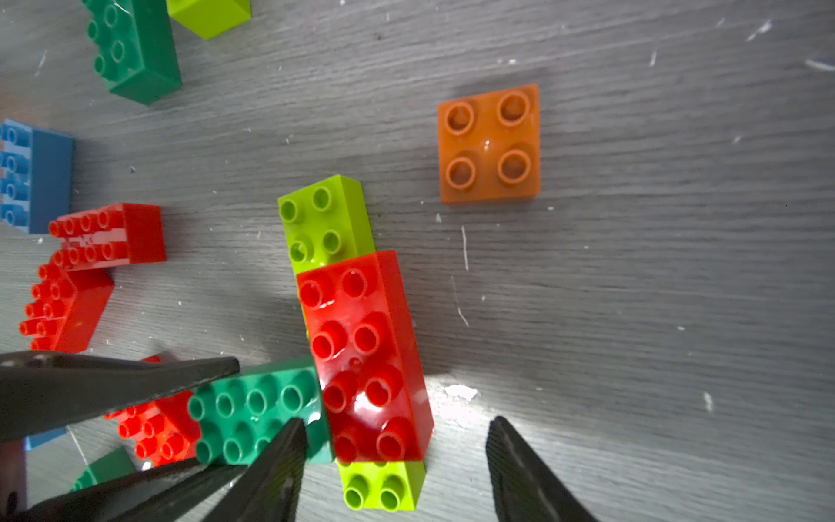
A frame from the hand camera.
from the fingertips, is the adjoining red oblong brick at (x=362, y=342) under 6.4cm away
yes
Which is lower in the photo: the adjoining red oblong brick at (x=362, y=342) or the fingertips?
the fingertips
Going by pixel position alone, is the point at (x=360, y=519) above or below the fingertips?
below
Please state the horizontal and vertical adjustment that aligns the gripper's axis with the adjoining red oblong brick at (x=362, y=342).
left: 1.4cm; up: 2.2cm
